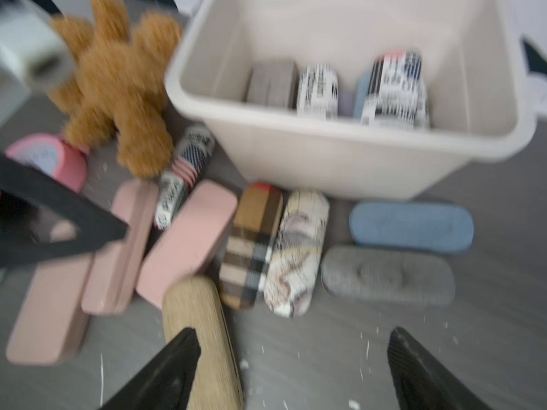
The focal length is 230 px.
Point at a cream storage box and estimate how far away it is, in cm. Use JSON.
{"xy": [335, 160], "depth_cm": 25.5}
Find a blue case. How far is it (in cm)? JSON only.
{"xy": [411, 227], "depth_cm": 29.2}
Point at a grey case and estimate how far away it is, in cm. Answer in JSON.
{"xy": [387, 277], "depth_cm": 27.0}
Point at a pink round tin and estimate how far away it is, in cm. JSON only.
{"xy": [48, 160], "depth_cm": 35.7}
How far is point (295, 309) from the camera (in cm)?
26.7
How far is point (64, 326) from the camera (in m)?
0.276
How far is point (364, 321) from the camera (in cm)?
29.6
